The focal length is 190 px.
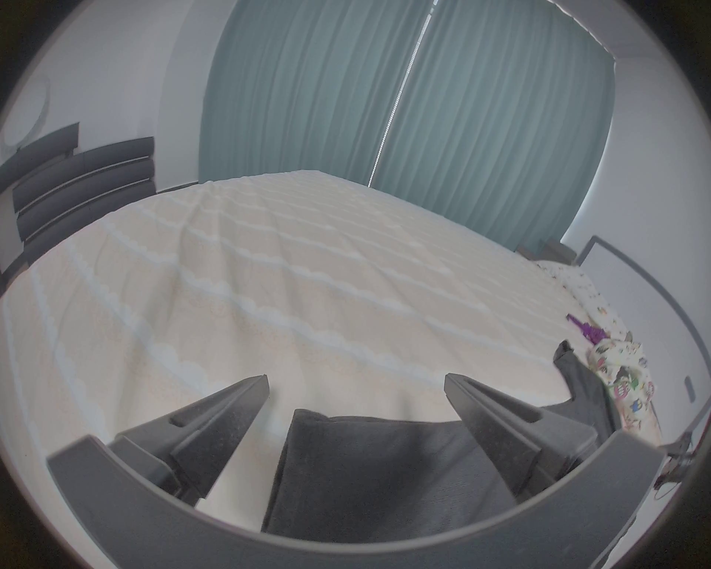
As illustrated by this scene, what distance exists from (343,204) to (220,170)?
1707 mm

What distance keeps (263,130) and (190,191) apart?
132.9 centimetres

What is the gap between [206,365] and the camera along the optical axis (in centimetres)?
10.8

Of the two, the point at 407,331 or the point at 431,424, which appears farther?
the point at 407,331

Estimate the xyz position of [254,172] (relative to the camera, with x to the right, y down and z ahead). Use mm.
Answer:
(-842, -949, 1373)

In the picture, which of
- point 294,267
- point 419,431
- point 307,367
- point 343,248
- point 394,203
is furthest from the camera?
point 394,203

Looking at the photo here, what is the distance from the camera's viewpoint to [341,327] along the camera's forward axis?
17.4cm

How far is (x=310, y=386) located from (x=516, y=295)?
1.696 feet

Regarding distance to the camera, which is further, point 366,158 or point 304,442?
point 366,158

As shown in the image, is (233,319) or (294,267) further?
(294,267)

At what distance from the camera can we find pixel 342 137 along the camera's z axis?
1.14 metres

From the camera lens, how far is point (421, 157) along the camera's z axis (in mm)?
1108

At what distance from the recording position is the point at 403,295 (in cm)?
24.3

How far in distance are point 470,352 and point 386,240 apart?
25.8 cm

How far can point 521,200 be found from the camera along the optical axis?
3.577 feet

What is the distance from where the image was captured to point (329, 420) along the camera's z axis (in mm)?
98

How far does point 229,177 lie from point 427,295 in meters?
1.97

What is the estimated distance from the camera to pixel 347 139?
113.9 centimetres

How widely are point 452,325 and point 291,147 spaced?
159.7 centimetres

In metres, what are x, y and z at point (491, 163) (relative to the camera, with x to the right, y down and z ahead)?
(0.953, -0.837, 1.011)

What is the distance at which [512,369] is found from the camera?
18.8 centimetres

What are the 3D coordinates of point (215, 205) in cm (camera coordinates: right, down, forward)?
(-26.7, -15.2, 30.6)

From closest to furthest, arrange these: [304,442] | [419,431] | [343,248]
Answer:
[304,442], [419,431], [343,248]
